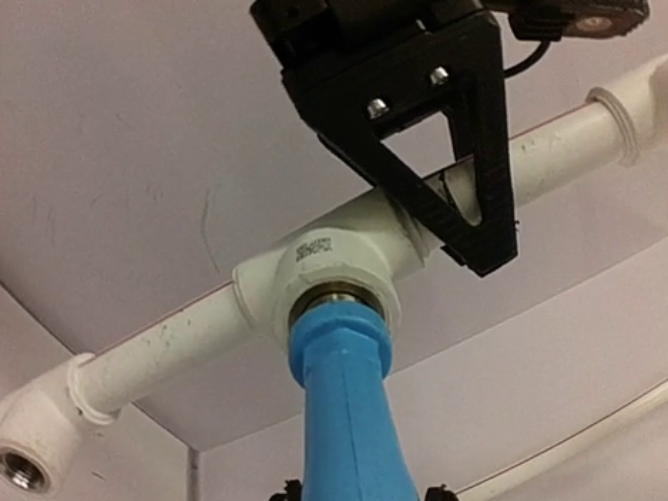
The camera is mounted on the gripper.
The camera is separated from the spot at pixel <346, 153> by one hundred forty-one millimetres.
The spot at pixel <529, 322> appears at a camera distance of seven hundred twenty-three millimetres.
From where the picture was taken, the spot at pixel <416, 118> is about one hundred forty-six millimetres away.
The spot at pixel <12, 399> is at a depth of one hundred seventy-nine millimetres.
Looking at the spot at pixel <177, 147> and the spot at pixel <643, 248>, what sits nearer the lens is the spot at pixel <177, 147>.
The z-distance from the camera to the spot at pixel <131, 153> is five hundred seven millimetres.
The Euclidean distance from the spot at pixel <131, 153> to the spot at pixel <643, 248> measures seven hundred seventy-six millimetres.
